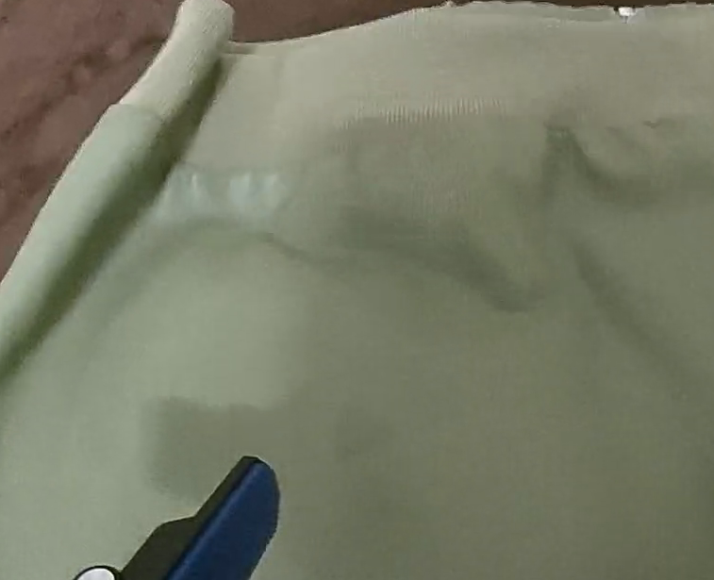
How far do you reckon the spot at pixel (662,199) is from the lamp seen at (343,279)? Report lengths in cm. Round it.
not in the image
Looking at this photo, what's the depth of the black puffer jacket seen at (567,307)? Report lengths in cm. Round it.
not visible
